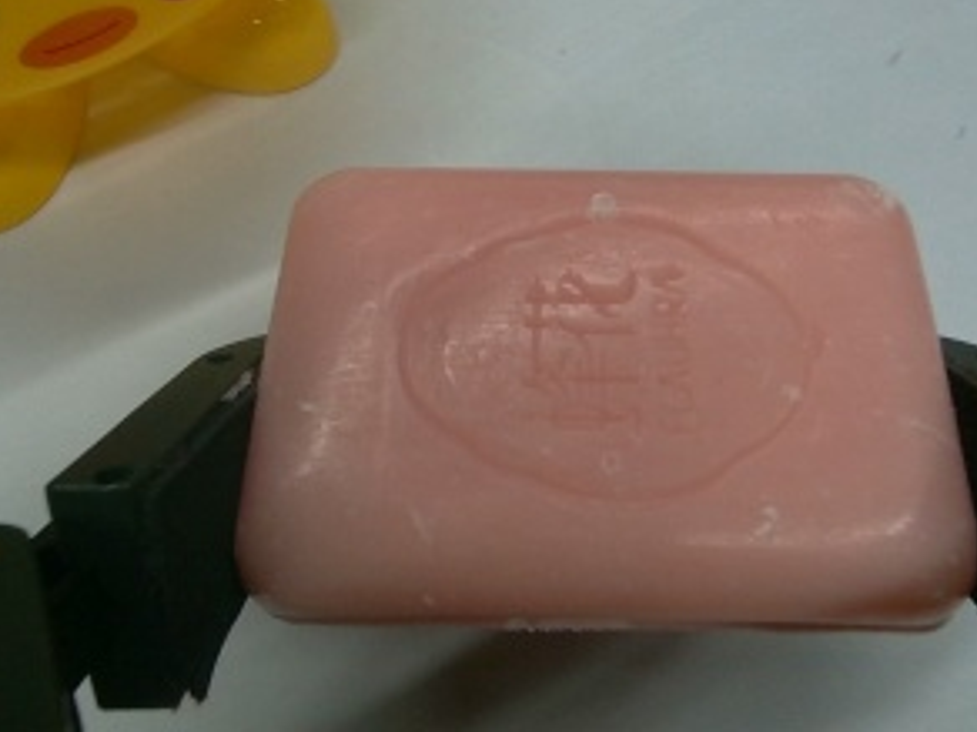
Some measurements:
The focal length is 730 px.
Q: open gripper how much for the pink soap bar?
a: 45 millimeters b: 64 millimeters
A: a
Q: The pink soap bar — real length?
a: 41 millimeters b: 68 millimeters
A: b
